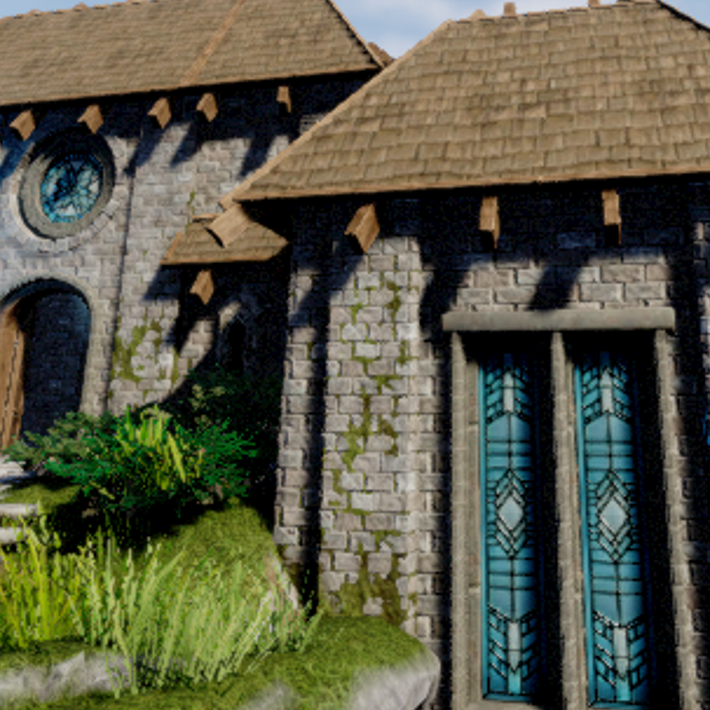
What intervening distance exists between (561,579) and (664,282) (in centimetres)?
303

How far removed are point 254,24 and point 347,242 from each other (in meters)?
7.29

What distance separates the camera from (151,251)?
1254 centimetres

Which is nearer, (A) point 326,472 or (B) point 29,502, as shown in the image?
(A) point 326,472

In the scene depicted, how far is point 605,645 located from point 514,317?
3.15 m

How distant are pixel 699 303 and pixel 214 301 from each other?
25.1ft

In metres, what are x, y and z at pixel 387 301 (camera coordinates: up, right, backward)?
(0.62, 0.37, -8.04)

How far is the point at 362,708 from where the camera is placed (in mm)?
5613

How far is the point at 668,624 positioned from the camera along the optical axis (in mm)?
7173

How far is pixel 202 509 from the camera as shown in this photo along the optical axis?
879 centimetres

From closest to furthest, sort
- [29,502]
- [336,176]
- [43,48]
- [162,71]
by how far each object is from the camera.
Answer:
[336,176], [29,502], [162,71], [43,48]

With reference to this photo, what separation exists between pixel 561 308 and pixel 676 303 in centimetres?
115

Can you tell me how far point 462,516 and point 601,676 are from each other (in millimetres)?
1867

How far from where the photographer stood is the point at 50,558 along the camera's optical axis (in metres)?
8.78

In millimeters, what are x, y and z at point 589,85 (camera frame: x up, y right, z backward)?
(3192, 2778, -8236)

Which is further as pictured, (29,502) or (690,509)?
(29,502)

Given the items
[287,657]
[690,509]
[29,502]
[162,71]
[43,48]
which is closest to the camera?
[287,657]

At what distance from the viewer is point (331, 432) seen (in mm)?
8102

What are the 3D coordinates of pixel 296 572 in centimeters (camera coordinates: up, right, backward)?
(-211, -54, -830)

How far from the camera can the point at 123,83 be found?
12.9 meters

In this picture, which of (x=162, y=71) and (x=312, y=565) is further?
(x=162, y=71)

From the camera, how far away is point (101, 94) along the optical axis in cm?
1270

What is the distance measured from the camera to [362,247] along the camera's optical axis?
25.6 feet
